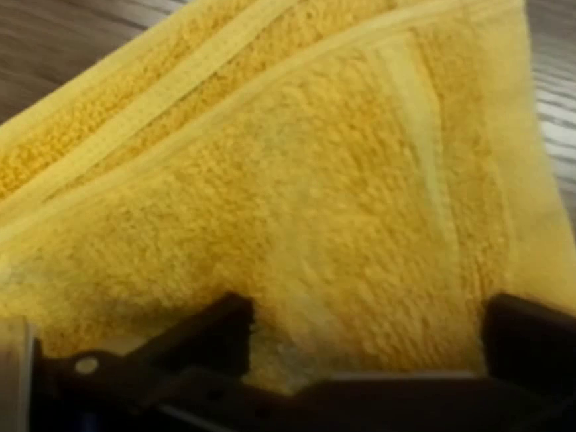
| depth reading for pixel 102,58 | 13 cm |
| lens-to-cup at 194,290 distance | Not in this picture |
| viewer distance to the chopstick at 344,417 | Not visible |
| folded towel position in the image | 345,193 |
